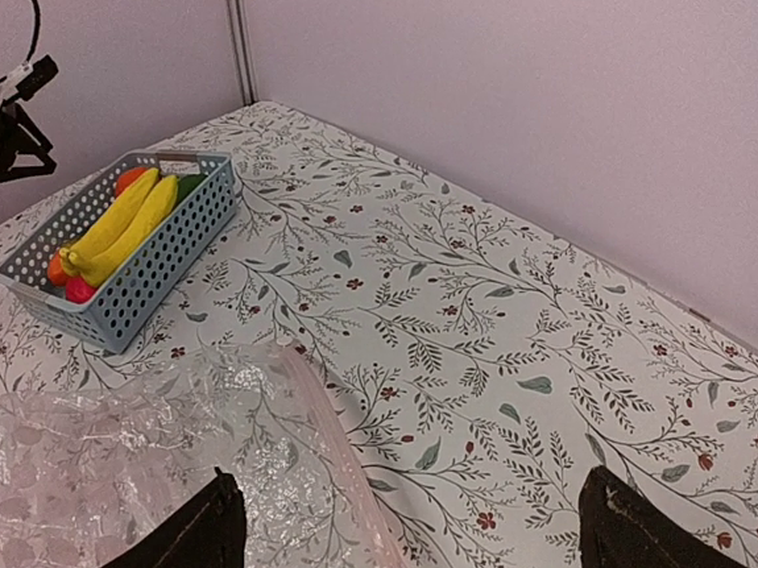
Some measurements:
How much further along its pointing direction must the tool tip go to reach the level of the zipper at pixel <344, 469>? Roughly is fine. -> Only counting the approach direction, the zipper at pixel <344, 469> is forward of the fingertip plane by 16 centimetres.
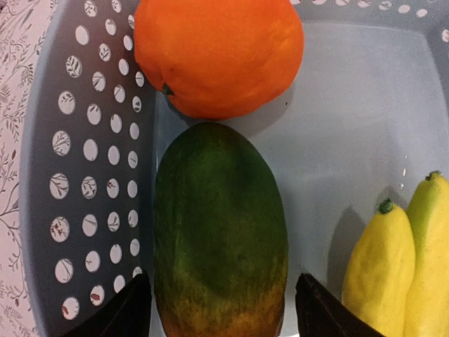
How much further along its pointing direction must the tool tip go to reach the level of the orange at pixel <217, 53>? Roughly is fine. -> Only counting the approach direction, the orange at pixel <217, 53> is forward of the fingertip plane by 2 centimetres.
